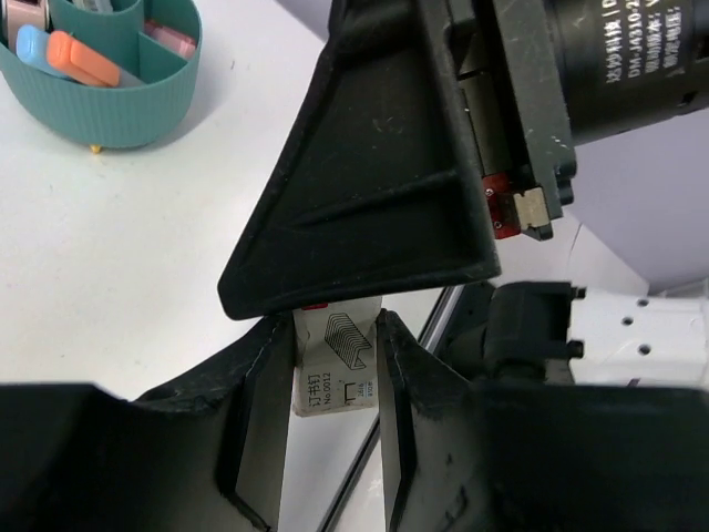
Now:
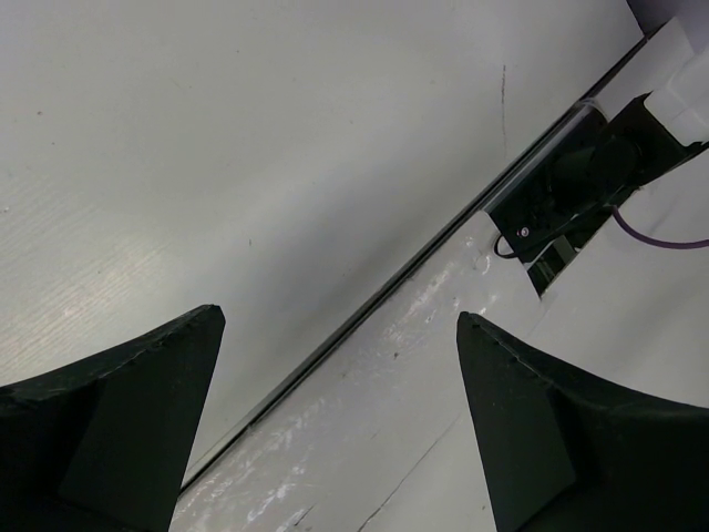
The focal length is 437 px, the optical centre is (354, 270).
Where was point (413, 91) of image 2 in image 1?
hidden
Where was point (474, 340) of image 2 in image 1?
on the gripper
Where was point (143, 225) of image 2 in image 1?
out of view
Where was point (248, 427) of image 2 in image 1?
out of view
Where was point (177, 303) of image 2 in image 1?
out of view
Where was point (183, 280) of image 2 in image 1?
out of view
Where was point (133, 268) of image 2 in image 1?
out of view
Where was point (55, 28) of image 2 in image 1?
out of view
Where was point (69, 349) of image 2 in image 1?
out of view
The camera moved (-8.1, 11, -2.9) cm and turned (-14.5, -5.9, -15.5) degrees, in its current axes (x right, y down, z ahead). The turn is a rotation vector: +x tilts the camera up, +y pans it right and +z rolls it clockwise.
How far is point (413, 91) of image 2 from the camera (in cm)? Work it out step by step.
Match in image 1: hidden, so can't triangulate
Depth: about 42.7 cm
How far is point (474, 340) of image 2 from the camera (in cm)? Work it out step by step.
Match in image 1: it moves with the camera, so can't triangulate
Depth: about 12.7 cm
